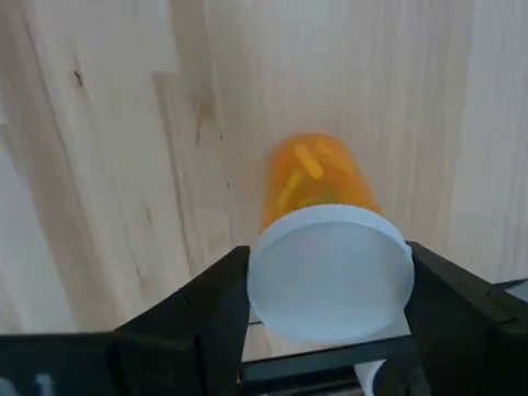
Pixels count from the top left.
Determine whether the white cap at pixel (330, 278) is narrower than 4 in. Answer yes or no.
yes
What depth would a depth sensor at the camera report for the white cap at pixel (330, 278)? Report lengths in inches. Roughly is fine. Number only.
4
